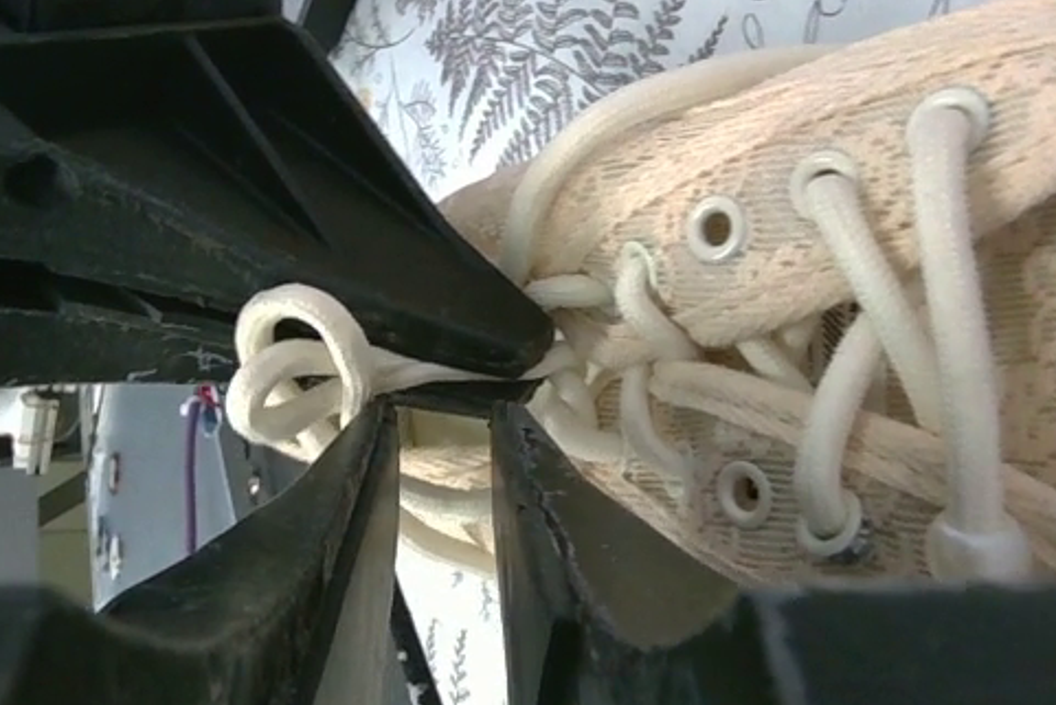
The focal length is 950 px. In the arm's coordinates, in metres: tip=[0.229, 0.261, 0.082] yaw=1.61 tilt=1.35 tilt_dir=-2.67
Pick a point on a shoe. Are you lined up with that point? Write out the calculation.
Shoe: at (947, 266)
Spot straight below the gripper: (802, 431)
Gap right in the picture ≈ 0.073 m
Gap up in the picture ≈ 0.010 m
Picture right, in the arm's axes = (cos(yaw), sin(yaw)) = (cos(1.61), sin(1.61)) = (-0.039, 0.999)
Picture up, in the arm's axes = (-sin(yaw), cos(yaw)) = (-0.999, -0.039)
Move = gap right × picture right + gap up × picture up = 0.073 × (-0.039, 0.999) + 0.010 × (-0.999, -0.039) = (-0.013, 0.073) m
Goal = tip + move = (0.229, 0.261) + (-0.013, 0.073) = (0.216, 0.334) m
Distance to move = √((-0.013)² + 0.073²) = 0.074 m
Lined up (within 0.02 m)? 0.074 ≥ 0.02, so no
